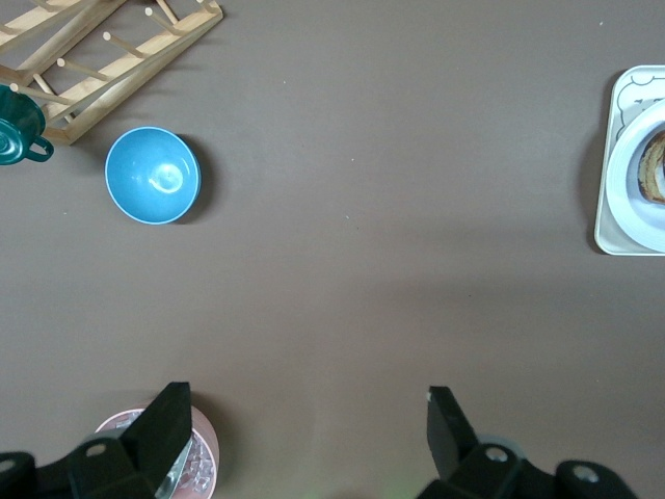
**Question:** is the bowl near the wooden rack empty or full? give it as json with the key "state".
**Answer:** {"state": "empty"}

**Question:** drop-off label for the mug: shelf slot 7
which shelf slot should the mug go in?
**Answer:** the mug should go in shelf slot 7.

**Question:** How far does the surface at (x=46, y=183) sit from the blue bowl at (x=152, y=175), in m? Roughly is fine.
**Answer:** 0.18 metres

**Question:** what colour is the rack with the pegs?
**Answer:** light wood brown

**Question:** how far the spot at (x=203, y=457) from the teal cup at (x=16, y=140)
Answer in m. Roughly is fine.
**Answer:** 0.51 metres

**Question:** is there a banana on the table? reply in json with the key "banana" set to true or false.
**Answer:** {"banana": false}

